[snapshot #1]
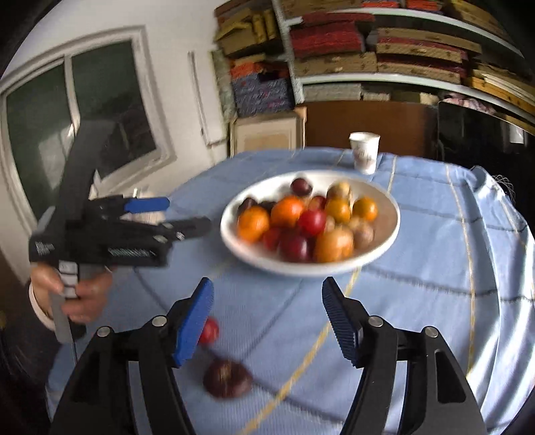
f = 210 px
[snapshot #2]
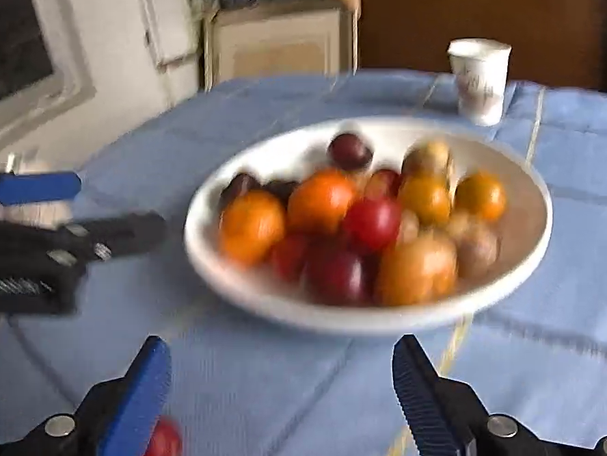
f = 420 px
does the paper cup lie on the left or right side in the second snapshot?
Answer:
Right.
